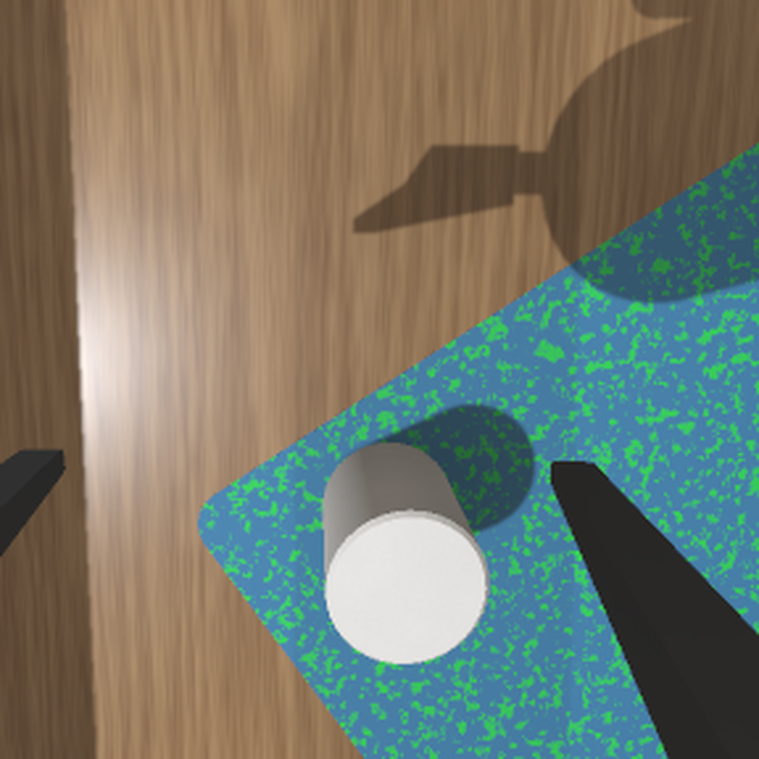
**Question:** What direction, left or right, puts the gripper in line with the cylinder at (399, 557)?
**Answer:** Right.

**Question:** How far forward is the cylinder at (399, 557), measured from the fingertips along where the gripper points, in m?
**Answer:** Close to 0.060 m.

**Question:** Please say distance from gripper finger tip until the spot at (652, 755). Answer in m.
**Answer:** The fingertips are 0.241 m from the spot at (652, 755).

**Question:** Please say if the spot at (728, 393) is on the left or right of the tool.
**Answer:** The answer is right.

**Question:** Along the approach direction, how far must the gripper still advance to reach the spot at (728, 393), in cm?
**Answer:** Still 12.7 cm.

